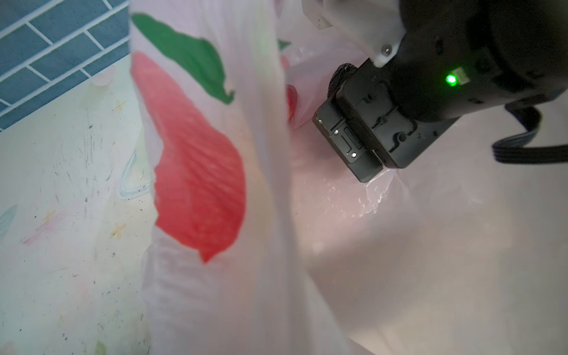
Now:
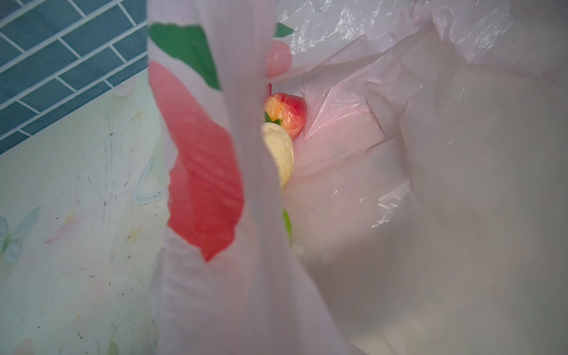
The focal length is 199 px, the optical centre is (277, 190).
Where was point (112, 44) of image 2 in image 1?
[87, 30]
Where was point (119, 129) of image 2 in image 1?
[99, 121]
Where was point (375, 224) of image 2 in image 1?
[365, 212]
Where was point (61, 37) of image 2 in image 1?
[29, 21]
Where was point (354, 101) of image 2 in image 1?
hidden
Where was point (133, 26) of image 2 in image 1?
[109, 9]
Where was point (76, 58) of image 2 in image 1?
[48, 44]
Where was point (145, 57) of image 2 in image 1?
[125, 44]
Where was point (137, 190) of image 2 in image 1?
[120, 184]
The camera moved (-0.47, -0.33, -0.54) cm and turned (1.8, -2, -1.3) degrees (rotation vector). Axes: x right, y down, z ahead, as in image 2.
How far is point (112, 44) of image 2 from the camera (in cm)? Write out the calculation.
Match in image 1: (87, 30)
Lens distortion: small, but non-square pixels can throw off triangulation
Depth ~ 38.6 cm
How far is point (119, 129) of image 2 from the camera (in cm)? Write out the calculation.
Match in image 1: (99, 121)
Lens distortion: small
Corrected for the turn = (99, 121) rotated by (-1.8, 2, 1.3) degrees = (114, 126)
Disparity in x = 114 - 119 = -5 px, too small to triangulate
Depth ~ 36.2 cm
